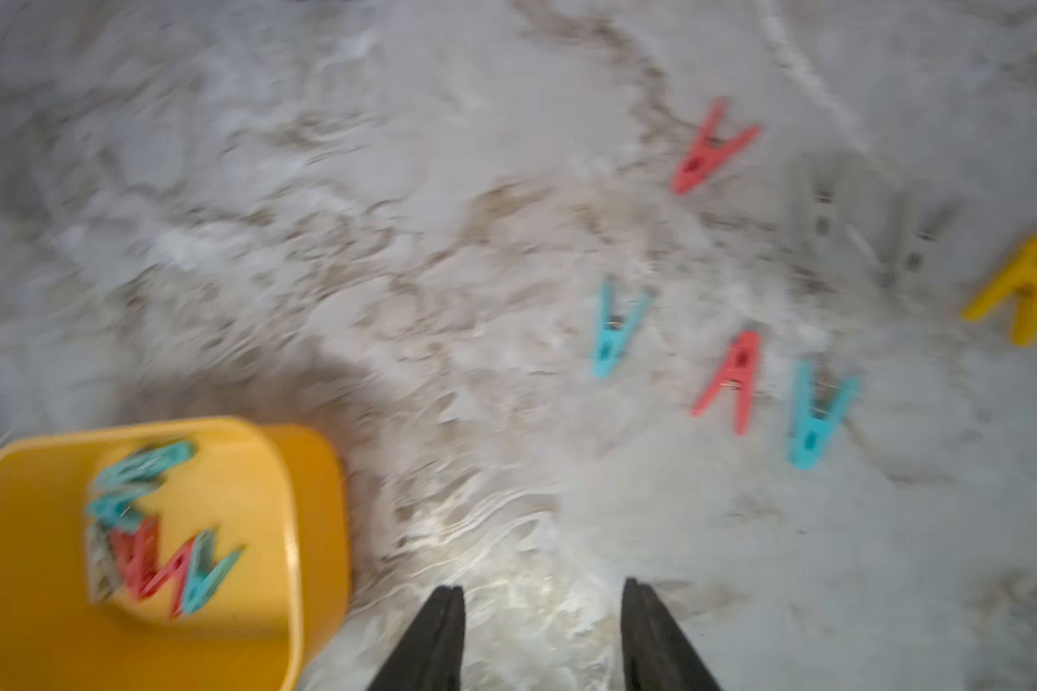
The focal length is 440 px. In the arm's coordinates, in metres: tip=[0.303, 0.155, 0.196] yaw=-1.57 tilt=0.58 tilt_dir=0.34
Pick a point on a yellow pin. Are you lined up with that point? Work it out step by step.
Yellow pin: at (1019, 288)
Where the gripper would land: (609, 469)
Gap right in the image ≈ 0.218 m
Gap up in the image ≈ 0.097 m
Image right, in the arm's axes = (cos(yaw), sin(yaw)) = (cos(-1.57), sin(-1.57)) = (0.001, -1.000)
Image up, in the arm's axes = (-sin(yaw), cos(yaw)) = (1.000, 0.001)
Move = gap right × image right + gap up × image up = 0.218 × (0.001, -1.000) + 0.097 × (1.000, 0.001) = (0.097, -0.218) m
New position = tip + move = (0.303, 0.155) + (0.097, -0.218) = (0.400, -0.063) m
Distance to move = √(0.097² + (-0.218)²) = 0.239 m
Lined up (within 0.02 m)? 0.239 ≥ 0.02, so no
